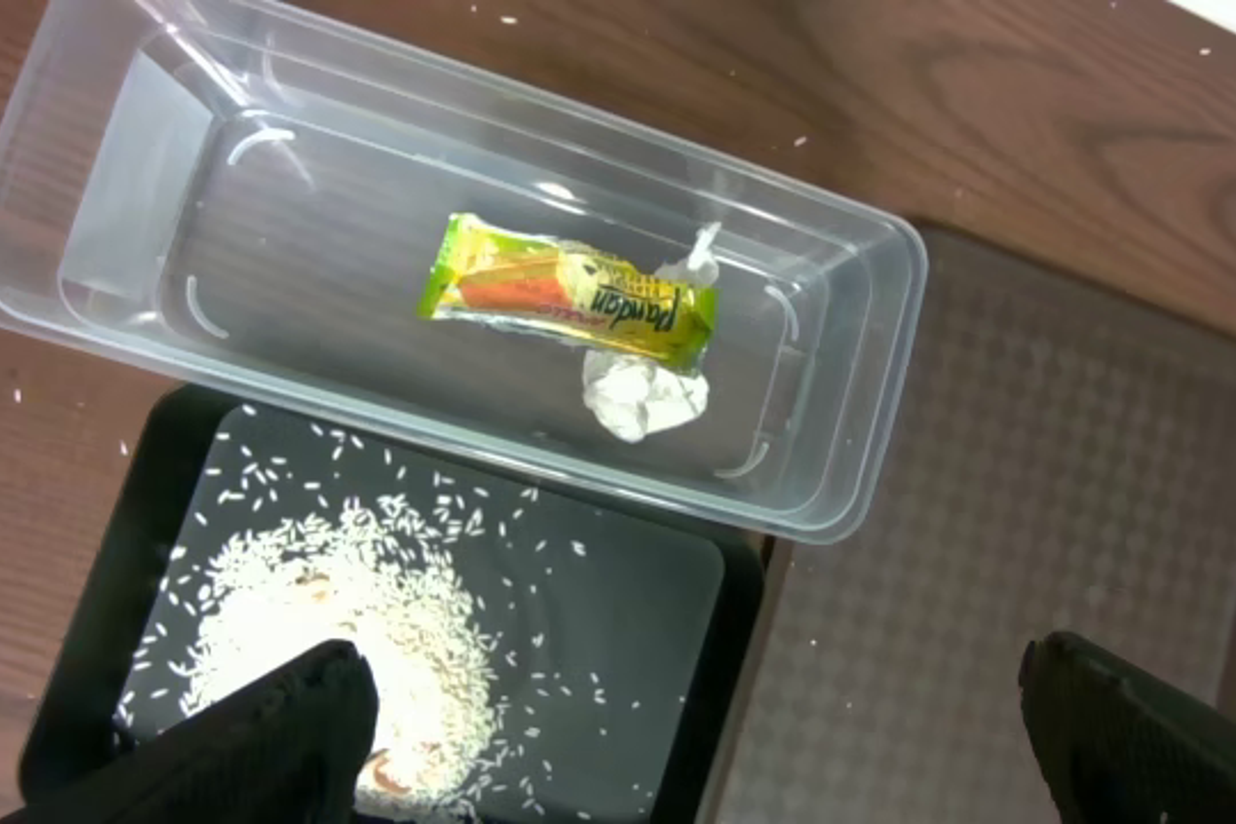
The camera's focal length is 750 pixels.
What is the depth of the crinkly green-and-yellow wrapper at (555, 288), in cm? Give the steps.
Real size ≈ 13.2 cm
Endpoints: (435, 263), (713, 322)
Apparent size = √((713 − 435)² + (322 − 263)²) = 284 px
Distance = focal length × real size / apparent size = 750 × 13.2 / 284 = 34.9 cm
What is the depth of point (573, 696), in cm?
36.4
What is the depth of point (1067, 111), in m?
0.430
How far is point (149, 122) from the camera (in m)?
0.306
